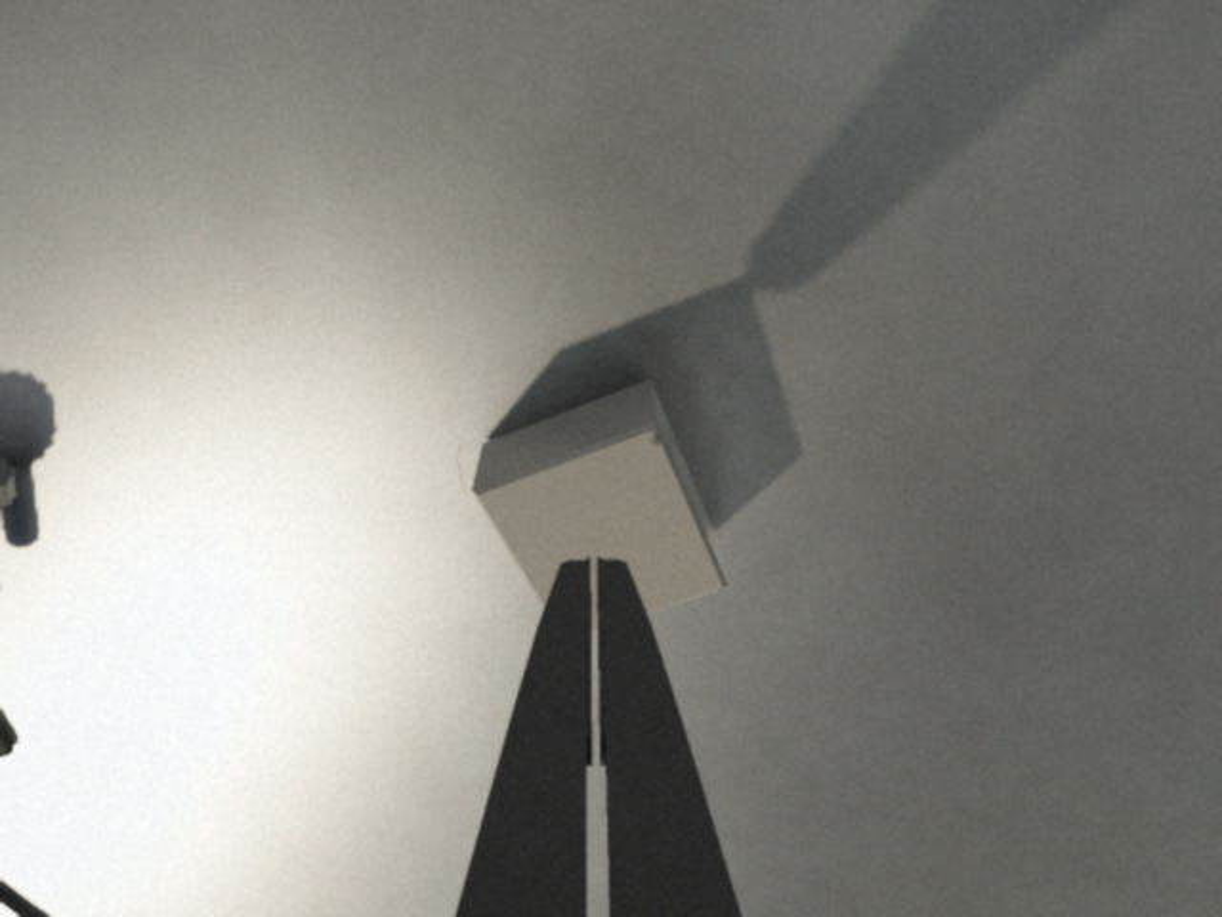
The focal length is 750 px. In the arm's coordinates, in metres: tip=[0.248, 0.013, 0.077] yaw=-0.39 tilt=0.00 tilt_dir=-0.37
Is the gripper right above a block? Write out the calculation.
Block: pixel (602, 499)
Where the gripper would land: (592, 515)
Error right in the picture ≈ 0.003 m
Error up in the picture ≈ 0.004 m
Picture right, in the arm's axes = (cos(yaw), sin(yaw)) = (cos(-0.39), sin(-0.39)) = (0.925, -0.380)
Picture up, in the arm's axes = (-sin(yaw), cos(yaw)) = (0.380, 0.925)
Move = error right * picture right + error up * picture up = 0.003 * (0.925, -0.380) + 0.004 * (0.380, 0.925) = (0.004, 0.003) m
Goal = tip + move = (0.248, 0.013) + (0.004, 0.003) = (0.252, 0.016) m
Distance to move = sqrt(0.004^2 + 0.003^2) = 0.005 m
Lined up (within 0.02 m)? 0.005 < 0.02, so yes
